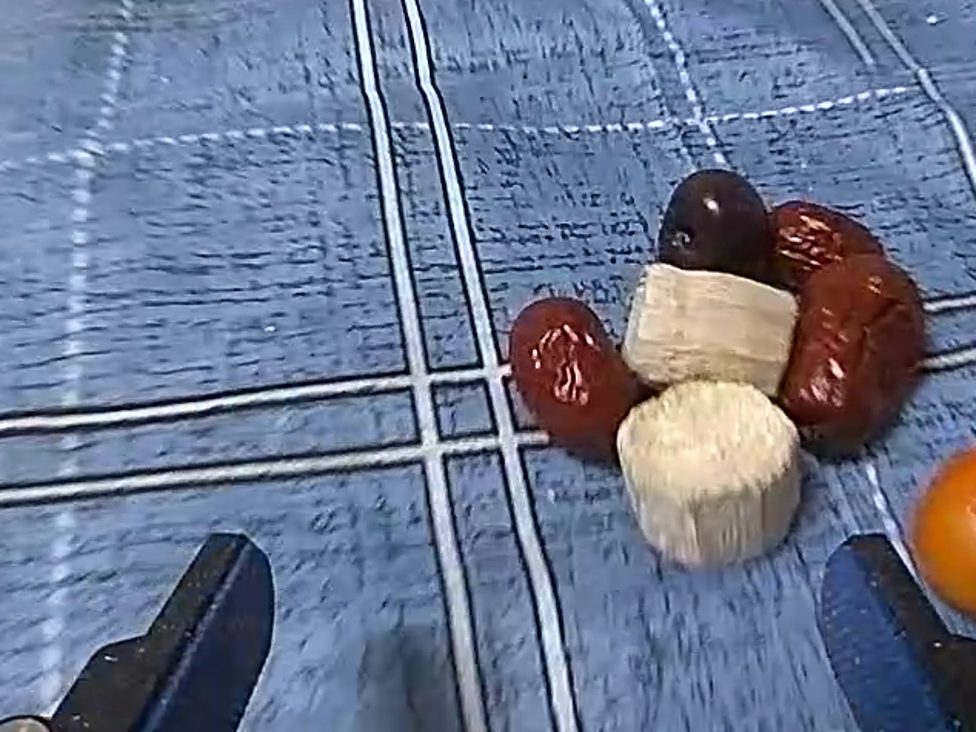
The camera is 6 inches above the work surface.
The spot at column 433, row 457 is 0 inches above the work surface.
